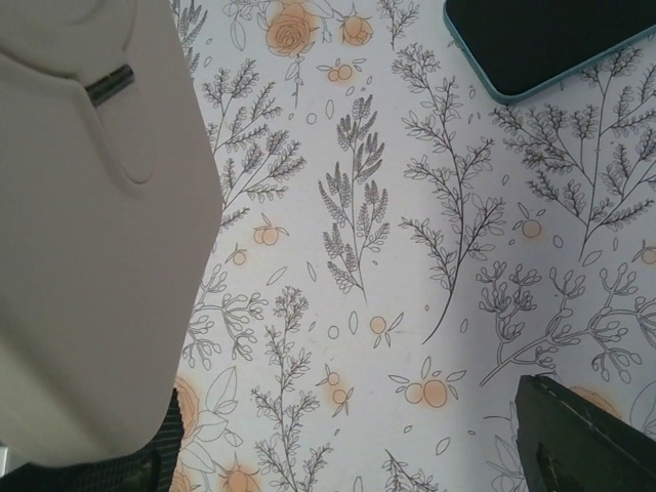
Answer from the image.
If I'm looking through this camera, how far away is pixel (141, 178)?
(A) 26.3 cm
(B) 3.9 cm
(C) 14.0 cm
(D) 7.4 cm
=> (D) 7.4 cm
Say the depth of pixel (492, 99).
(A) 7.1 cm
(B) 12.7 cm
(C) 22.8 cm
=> (C) 22.8 cm
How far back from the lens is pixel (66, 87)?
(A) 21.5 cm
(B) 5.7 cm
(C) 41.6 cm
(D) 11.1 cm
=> (B) 5.7 cm
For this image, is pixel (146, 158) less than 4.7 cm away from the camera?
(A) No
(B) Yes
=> (A) No
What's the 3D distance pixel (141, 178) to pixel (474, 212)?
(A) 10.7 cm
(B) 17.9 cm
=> (B) 17.9 cm
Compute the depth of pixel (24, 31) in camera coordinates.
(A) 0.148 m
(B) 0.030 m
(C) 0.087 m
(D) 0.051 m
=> (D) 0.051 m
